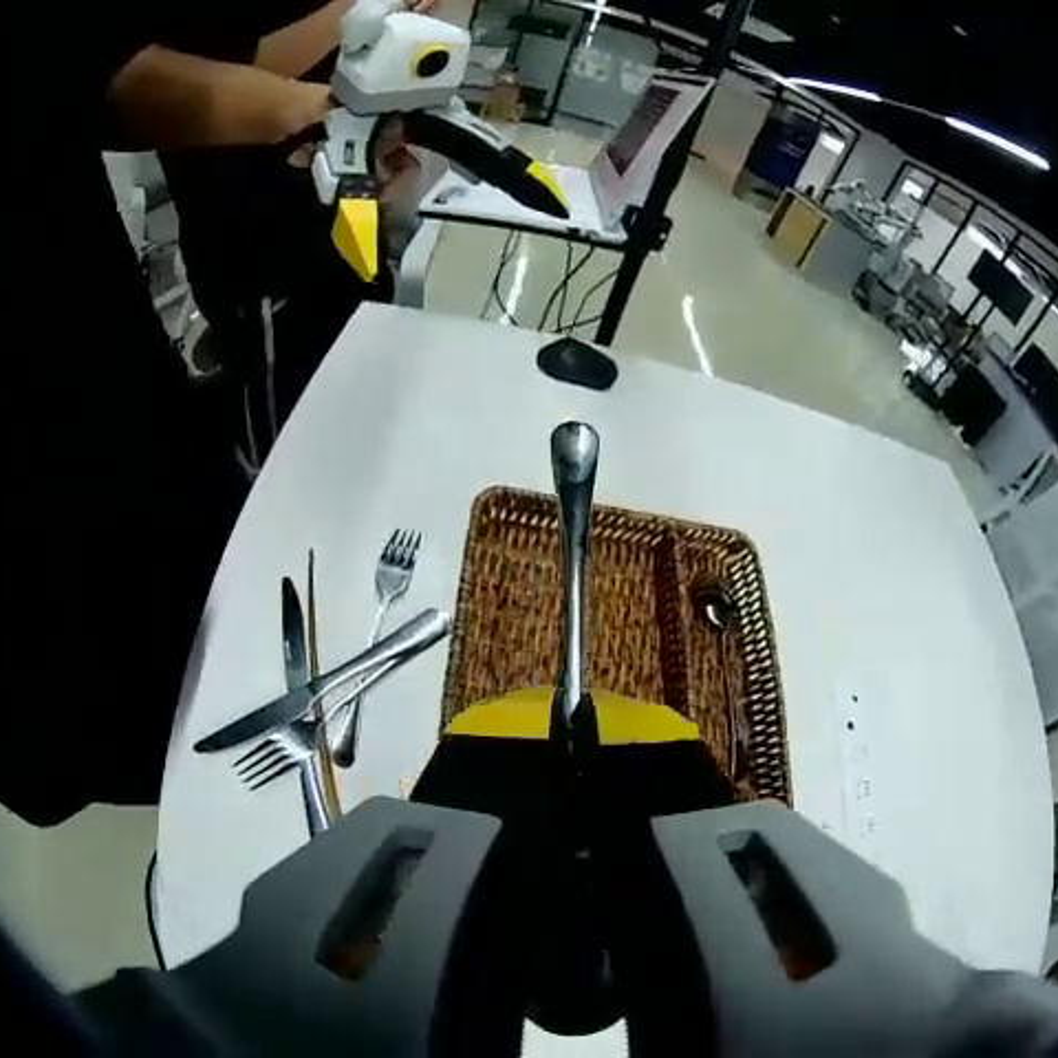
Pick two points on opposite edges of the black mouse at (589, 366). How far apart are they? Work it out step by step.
Real size ~ 9.5 cm
Opposite edges: (542, 351), (615, 375)
Apparent size = sqrt((615 - 542)**2 + (375 - 351)**2) = 77 px
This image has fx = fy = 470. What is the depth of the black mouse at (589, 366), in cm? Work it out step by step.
Depth = focal length * real size / apparent size = 470 * 9.5 / 77 = 58.0 cm
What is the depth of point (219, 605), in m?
0.286
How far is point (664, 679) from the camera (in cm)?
34.6
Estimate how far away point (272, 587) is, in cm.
31.3
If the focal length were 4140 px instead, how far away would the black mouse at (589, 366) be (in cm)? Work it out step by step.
Depth = focal length * real size / apparent size = 4140 * 9.5 / 77 = 510.8 cm
